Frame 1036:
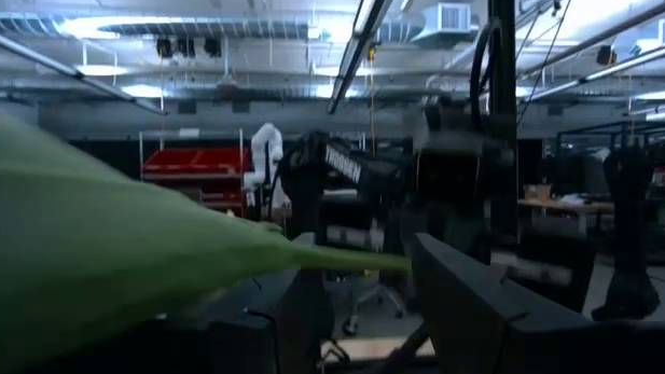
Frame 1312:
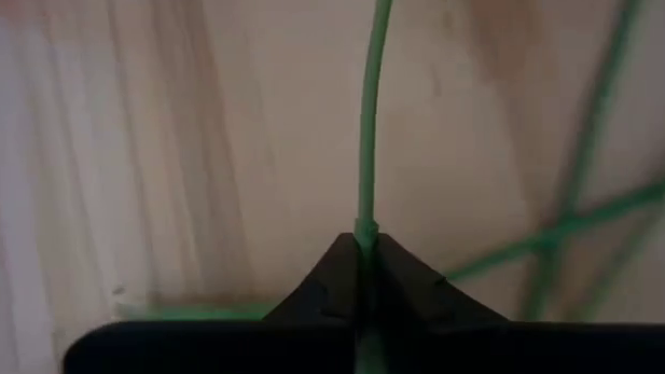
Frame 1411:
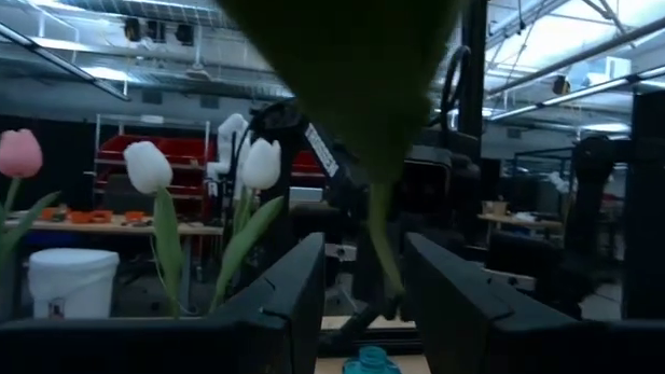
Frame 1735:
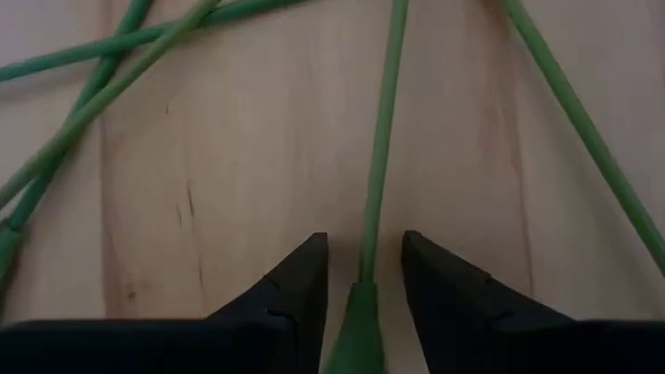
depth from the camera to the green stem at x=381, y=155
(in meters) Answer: Approx. 0.11 meters
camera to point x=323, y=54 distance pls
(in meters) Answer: Approx. 0.12 meters
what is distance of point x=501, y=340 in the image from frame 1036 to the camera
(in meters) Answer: Approx. 0.06 meters
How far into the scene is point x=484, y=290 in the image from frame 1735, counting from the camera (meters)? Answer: Approx. 0.07 meters
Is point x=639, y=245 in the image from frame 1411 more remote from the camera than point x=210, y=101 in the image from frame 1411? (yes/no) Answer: No
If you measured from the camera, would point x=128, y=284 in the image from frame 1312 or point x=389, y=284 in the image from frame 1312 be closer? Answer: Point x=389, y=284 in the image from frame 1312
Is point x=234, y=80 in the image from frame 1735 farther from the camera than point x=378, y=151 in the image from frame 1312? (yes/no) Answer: No
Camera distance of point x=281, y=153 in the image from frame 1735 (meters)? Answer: Approx. 0.12 meters
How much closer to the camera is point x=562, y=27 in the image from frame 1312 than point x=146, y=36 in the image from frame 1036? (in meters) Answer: 3.69 meters
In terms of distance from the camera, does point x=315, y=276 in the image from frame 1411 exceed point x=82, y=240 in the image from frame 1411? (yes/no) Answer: No
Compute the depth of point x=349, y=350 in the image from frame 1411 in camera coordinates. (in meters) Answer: Approx. 0.59 meters
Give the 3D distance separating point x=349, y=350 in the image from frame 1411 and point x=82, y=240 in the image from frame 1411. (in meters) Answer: Approx. 2.58 meters
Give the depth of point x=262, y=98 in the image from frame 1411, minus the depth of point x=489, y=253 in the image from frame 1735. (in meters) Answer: 4.76 meters
